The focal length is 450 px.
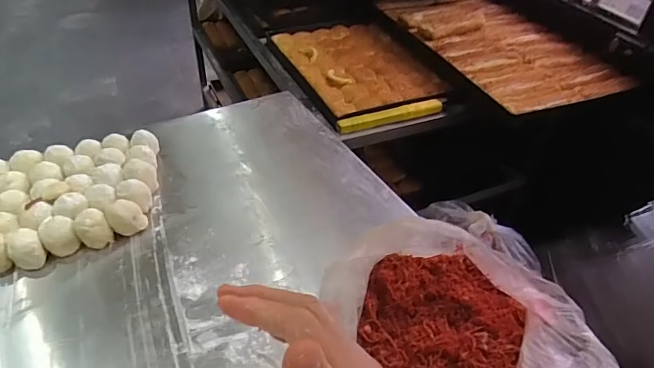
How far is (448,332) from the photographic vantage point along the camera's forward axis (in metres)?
0.426

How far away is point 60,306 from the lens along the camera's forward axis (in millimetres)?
534

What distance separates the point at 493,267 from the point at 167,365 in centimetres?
36.0

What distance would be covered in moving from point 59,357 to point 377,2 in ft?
3.542

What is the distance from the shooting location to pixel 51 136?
211.7 cm

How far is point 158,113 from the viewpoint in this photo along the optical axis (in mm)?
2387

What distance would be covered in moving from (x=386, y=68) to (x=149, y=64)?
2.012m

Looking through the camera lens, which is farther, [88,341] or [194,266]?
[194,266]

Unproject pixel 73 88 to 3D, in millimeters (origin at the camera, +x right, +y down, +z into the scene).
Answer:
(-1396, -528, 2460)

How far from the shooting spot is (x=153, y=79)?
2.547 meters

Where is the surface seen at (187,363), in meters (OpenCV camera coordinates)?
(-0.153, 0.196, 0.489)

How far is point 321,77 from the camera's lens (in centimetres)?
99.9

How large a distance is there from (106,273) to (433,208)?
636 millimetres

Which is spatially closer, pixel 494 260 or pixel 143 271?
pixel 494 260

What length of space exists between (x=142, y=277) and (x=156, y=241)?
0.061 m

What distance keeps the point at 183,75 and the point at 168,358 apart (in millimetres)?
2317

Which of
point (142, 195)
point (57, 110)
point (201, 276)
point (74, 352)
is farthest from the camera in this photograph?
point (57, 110)

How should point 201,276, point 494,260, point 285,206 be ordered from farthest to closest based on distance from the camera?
1. point 285,206
2. point 201,276
3. point 494,260

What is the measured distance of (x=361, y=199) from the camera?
705 mm

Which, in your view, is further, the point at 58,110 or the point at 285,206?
the point at 58,110

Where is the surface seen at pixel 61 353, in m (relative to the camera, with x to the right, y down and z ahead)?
(-0.291, 0.185, 0.489)

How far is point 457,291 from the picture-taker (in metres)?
0.465

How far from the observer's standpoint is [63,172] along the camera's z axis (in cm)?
64.6
